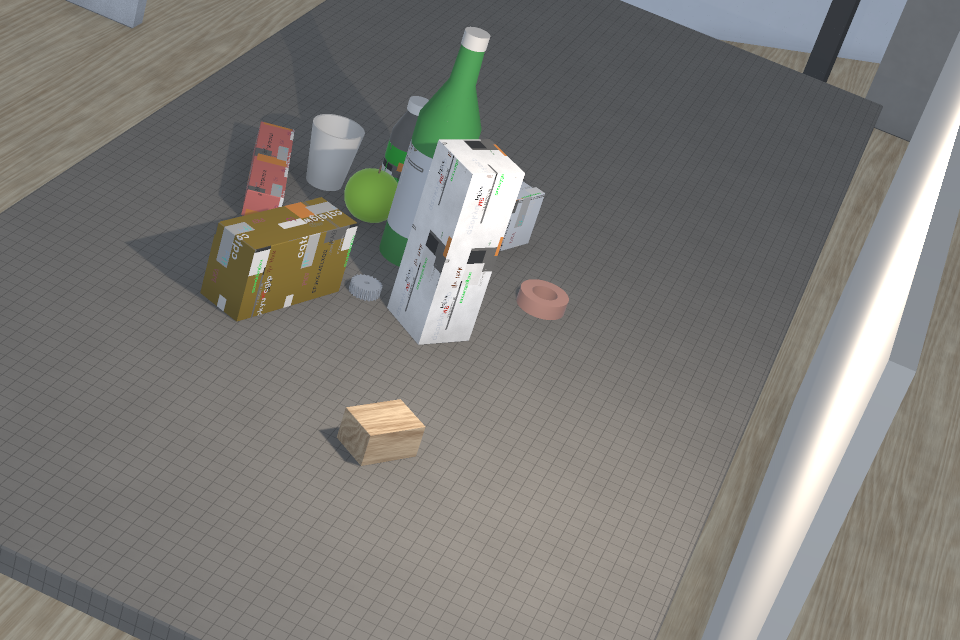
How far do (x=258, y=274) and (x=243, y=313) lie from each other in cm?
5.0

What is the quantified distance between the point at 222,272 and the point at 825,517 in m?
0.89

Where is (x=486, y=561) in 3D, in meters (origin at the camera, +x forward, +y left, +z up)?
(1.794, -0.006, -0.233)

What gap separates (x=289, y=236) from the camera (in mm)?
2030

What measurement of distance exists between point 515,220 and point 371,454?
21.87 inches

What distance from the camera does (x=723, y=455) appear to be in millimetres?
2084

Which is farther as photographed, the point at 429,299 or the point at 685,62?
the point at 685,62

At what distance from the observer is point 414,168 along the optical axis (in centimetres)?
218.2

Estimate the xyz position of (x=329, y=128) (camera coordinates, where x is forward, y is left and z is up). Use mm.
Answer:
(2361, 191, 244)

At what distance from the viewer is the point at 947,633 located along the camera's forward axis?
299.5 centimetres

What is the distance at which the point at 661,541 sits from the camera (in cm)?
190.7

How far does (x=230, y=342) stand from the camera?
78.42 inches

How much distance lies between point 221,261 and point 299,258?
0.287 ft

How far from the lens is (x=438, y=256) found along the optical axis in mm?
2052

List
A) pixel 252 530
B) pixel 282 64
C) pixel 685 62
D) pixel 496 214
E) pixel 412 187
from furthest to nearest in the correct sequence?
pixel 685 62 > pixel 282 64 > pixel 412 187 > pixel 496 214 > pixel 252 530

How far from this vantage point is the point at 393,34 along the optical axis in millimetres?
2853

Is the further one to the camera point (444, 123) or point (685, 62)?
point (685, 62)
